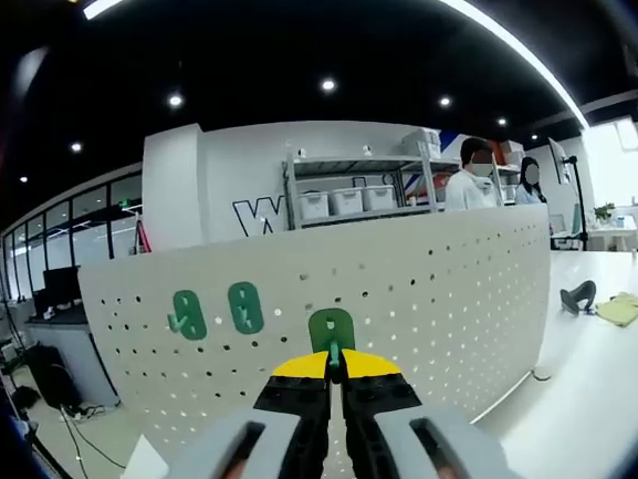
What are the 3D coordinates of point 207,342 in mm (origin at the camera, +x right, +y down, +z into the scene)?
(-98, 89, 173)

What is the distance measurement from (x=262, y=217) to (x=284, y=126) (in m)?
1.170

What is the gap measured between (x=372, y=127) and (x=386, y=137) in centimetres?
24.6

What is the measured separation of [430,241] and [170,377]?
0.965 ft

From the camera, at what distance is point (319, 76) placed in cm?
225.9

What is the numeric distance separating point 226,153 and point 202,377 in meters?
2.771

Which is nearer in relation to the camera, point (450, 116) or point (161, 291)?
point (161, 291)

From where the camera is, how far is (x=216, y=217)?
2.455 metres

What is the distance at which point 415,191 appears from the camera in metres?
2.880

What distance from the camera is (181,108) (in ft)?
7.134

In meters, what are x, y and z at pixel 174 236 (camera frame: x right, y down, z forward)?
(-1.499, -0.038, 2.085)

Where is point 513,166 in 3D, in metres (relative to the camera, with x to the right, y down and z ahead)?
(3.562, -1.371, 3.039)

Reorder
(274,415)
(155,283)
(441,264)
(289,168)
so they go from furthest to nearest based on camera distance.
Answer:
(289,168) > (441,264) > (155,283) > (274,415)

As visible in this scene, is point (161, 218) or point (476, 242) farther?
point (161, 218)

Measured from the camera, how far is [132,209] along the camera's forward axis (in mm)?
2548

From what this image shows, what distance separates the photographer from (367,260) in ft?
0.664

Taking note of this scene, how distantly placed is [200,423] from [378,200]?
2249 millimetres

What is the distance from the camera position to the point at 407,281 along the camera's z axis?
0.211 meters

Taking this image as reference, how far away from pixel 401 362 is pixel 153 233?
2.592m

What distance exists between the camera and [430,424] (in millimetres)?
44

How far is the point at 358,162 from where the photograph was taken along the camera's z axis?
231.3 cm

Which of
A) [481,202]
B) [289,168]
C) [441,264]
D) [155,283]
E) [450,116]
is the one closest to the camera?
[155,283]

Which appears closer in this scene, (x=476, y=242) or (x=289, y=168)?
(x=476, y=242)
